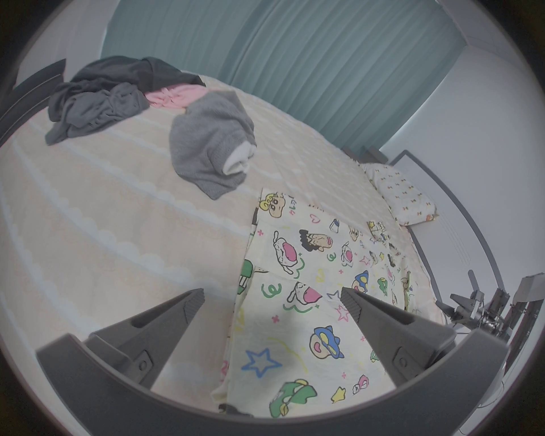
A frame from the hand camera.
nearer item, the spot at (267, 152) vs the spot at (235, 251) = the spot at (235, 251)
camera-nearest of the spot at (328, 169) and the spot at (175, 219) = the spot at (175, 219)
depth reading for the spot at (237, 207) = 20.4cm
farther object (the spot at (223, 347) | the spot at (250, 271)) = the spot at (250, 271)
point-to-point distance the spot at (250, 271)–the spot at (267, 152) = 29.7cm
